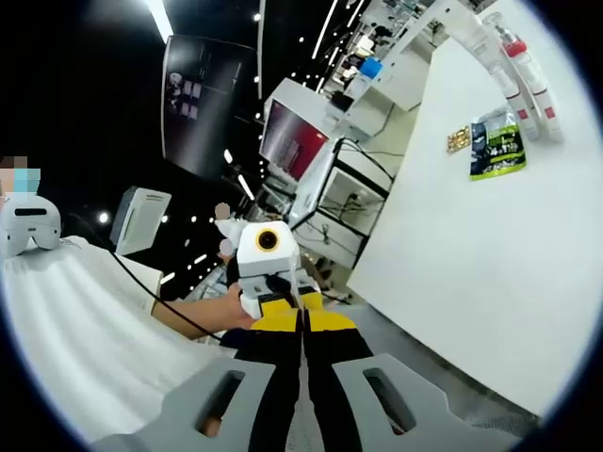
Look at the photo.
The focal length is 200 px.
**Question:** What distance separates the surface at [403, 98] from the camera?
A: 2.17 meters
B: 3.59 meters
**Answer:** A: 2.17 meters

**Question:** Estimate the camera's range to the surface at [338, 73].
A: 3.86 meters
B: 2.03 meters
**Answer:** A: 3.86 meters

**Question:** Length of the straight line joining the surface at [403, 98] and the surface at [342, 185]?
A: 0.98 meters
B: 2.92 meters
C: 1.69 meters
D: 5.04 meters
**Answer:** C: 1.69 meters

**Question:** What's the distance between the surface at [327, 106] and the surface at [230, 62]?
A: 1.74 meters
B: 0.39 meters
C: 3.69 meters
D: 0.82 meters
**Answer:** C: 3.69 meters

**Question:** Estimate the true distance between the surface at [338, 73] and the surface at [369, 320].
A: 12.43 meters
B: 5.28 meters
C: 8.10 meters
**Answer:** B: 5.28 meters

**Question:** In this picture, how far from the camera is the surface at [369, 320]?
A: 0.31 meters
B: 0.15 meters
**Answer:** A: 0.31 meters

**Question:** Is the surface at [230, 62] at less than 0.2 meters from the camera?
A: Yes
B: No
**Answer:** B: No

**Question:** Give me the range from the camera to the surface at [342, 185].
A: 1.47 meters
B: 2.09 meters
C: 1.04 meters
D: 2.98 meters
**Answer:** B: 2.09 meters

